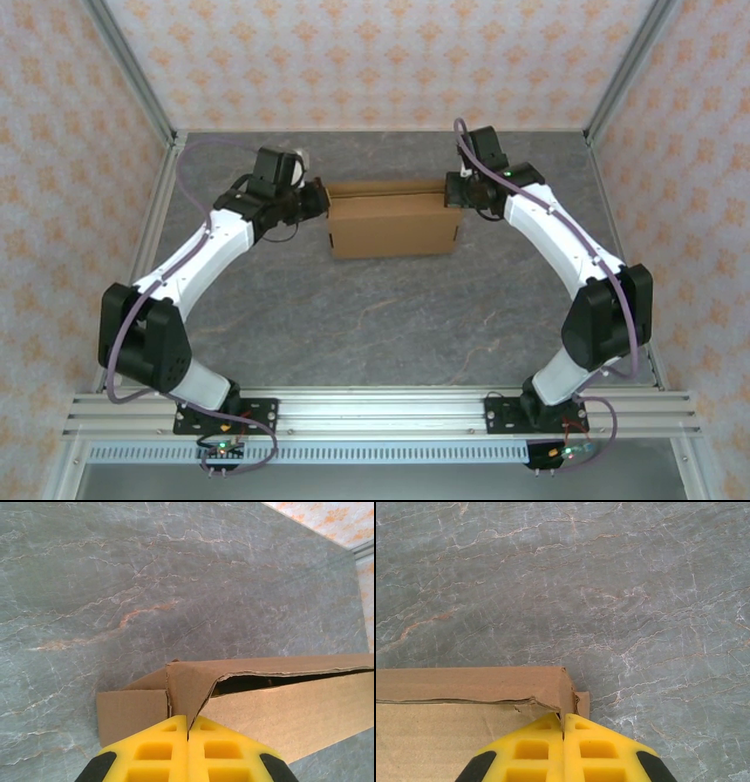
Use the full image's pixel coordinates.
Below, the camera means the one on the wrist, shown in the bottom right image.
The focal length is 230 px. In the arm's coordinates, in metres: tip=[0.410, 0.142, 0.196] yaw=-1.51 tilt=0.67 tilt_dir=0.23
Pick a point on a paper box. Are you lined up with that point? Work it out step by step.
Paper box: pixel (446, 735)
Spot straight below the gripper: (586, 700)
Error right in the picture ≈ -0.092 m
Error up in the picture ≈ -0.017 m
Picture right, in the arm's axes = (cos(yaw), sin(yaw)) = (cos(-1.51), sin(-1.51)) = (0.061, -0.998)
Picture up, in the arm's axes = (-sin(yaw), cos(yaw)) = (0.998, 0.061)
Move = error right * picture right + error up * picture up = -0.092 * (0.061, -0.998) + (-0.017) * (0.998, 0.061) = (-0.023, 0.091) m
Goal = tip + move = (0.410, 0.142) + (-0.023, 0.091) = (0.387, 0.233) m
Length of the move = sqrt((-0.023)^2 + 0.091^2) = 0.094 m
Lined up (within 0.02 m)? 0.094 >= 0.02, so no
